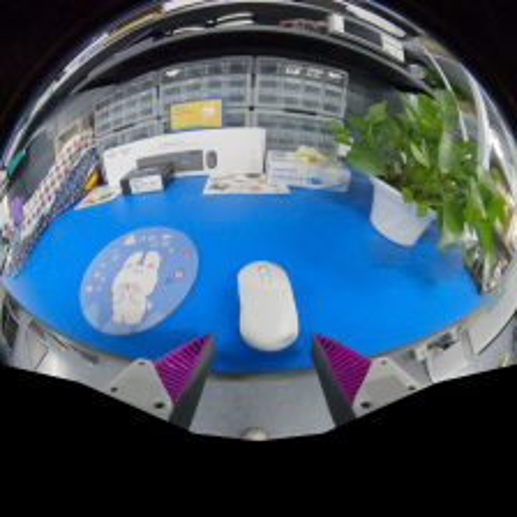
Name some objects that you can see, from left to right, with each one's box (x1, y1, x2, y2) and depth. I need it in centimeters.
- paper card: [74, 187, 120, 210], 48.4 cm
- round blue mouse pad: [81, 226, 198, 335], 24.8 cm
- clear plastic drawer: [97, 120, 159, 155], 46.4 cm
- white keyboard box: [104, 127, 265, 187], 48.7 cm
- small black box: [120, 164, 175, 196], 43.8 cm
- clear plastic drawer: [159, 108, 252, 134], 47.3 cm
- yellow card: [171, 99, 224, 132], 41.1 cm
- paper card: [203, 175, 291, 194], 48.7 cm
- white computer mouse: [238, 261, 298, 351], 19.7 cm
- clear plastic drawer: [252, 111, 337, 155], 51.3 cm
- white blue tissue box: [265, 150, 351, 192], 45.7 cm

